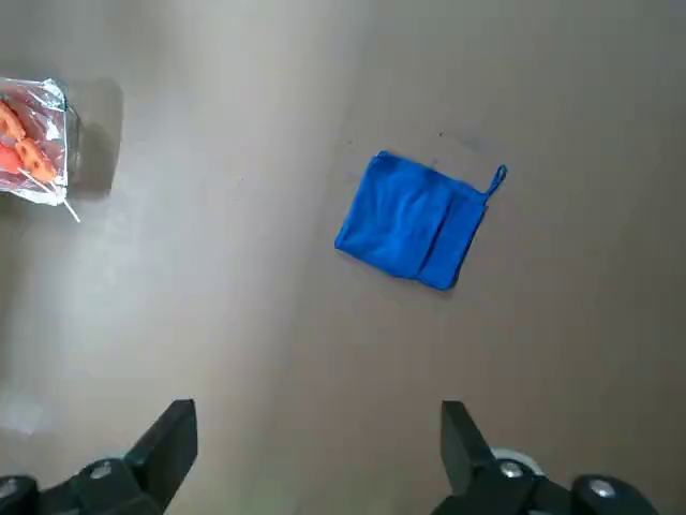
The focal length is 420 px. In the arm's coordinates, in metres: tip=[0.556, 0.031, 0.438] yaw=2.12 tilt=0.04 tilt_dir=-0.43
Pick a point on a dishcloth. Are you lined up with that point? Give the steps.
Dishcloth: at (413, 220)
Spot straight below the gripper: (349, 255)
Error right in the picture ≈ 0.087 m
Error up in the picture ≈ 0.050 m
Picture right, in the arm's axes = (cos(yaw), sin(yaw)) = (cos(2.12), sin(2.12)) = (-0.522, 0.853)
Picture up, in the arm's axes = (-sin(yaw), cos(yaw)) = (-0.853, -0.522)
Move = error right × picture right + error up × picture up = 0.087 × (-0.522, 0.853) + 0.050 × (-0.853, -0.522) = (-0.088, 0.048) m
Target = tip + move = (0.556, 0.031) + (-0.088, 0.048) = (0.468, 0.079) m
Length of the move = √((-0.088)² + 0.048²) = 0.100 m
Lined up (within 0.02 m)? 0.100 ≥ 0.02, so no
